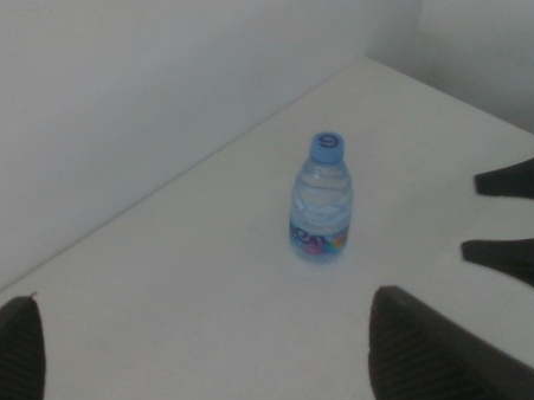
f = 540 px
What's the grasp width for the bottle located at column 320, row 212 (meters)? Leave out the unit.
0.061
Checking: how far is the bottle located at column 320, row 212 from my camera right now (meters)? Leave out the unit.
0.549
